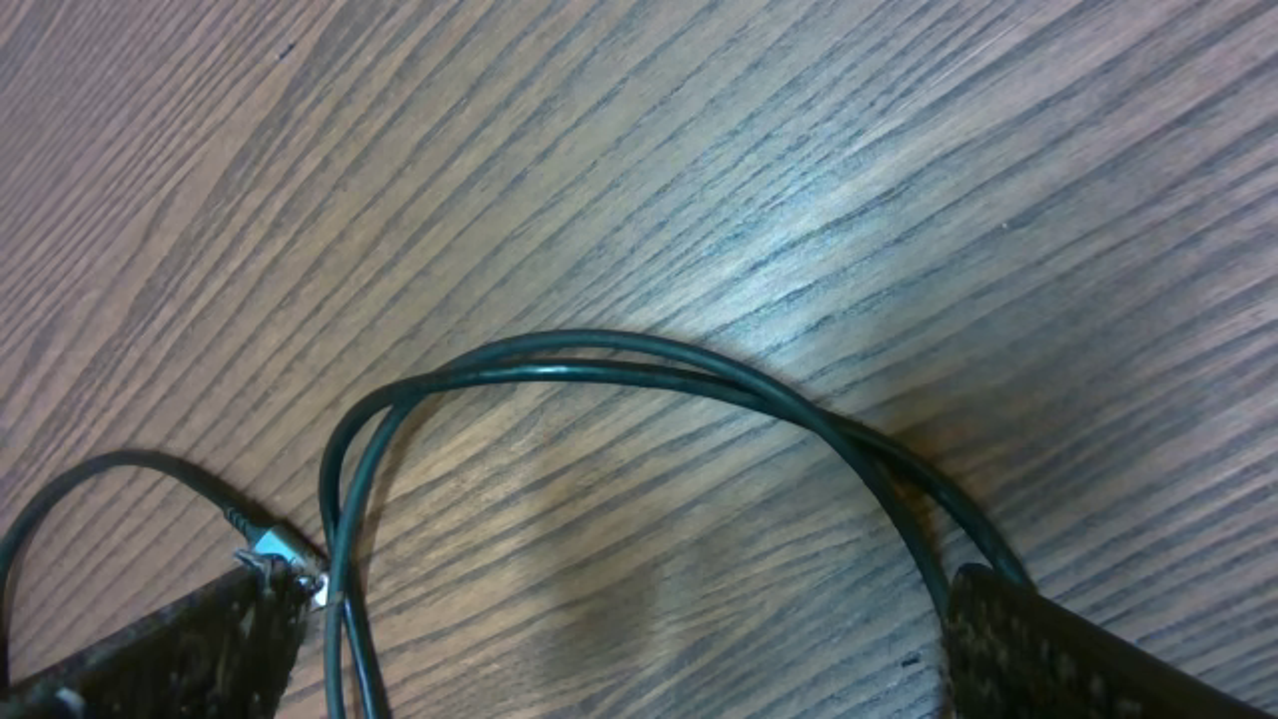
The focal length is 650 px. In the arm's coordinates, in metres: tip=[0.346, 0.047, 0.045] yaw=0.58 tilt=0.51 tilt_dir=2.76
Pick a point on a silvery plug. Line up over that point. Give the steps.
Silvery plug: at (272, 544)
Where the gripper would land: (708, 507)
Gap right in the image: about -0.129 m
Gap up in the image: about -0.021 m
Image right, in the arm's axes = (cos(yaw), sin(yaw)) = (cos(0.58), sin(0.58)) = (0.836, 0.548)
Image up, in the arm's axes = (-sin(yaw), cos(yaw)) = (-0.548, 0.836)
Move = gap right * image right + gap up * image up = -0.129 * (0.836, 0.548) + (-0.021) * (-0.548, 0.836) = (-0.096, -0.088) m
New position = tip + move = (0.346, 0.047) + (-0.096, -0.088) = (0.250, -0.041) m
Length of the move = sqrt((-0.096)^2 + (-0.088)^2) = 0.130 m
Lined up before the move (within 0.02 m)? 0.130 >= 0.02, so no
